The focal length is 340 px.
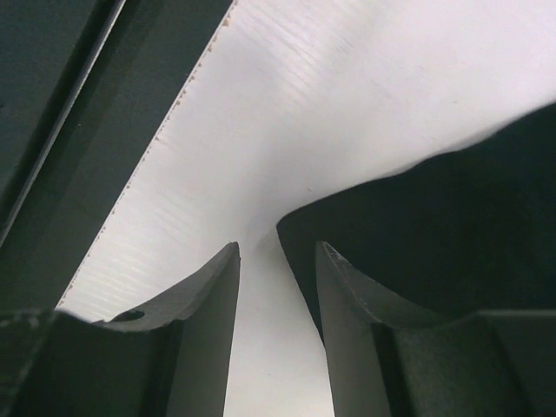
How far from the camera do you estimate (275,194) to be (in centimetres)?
16.1

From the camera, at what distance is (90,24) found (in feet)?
0.419

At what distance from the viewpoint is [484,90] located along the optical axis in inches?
5.96

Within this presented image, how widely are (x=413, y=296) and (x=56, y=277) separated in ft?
0.619

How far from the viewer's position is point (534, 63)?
0.149m

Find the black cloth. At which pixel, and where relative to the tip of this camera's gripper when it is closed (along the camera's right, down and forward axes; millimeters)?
[416,227], offset (73, -9, 24)

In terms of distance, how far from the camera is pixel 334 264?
0.114 meters

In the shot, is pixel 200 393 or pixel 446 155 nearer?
pixel 200 393

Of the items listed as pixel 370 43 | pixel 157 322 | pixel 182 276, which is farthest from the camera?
pixel 182 276

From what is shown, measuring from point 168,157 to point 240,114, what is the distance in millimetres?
37

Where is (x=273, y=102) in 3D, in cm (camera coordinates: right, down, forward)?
(-0.2, -4.6, 14.6)

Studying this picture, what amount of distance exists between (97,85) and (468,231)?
0.190 m

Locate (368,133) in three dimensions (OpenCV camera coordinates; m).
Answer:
(0.041, -0.035, 0.155)

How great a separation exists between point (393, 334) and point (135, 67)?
137 millimetres

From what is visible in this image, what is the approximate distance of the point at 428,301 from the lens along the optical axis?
0.623ft

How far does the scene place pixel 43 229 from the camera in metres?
0.157

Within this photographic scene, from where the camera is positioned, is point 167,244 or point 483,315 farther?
point 167,244

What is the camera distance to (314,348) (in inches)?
7.90
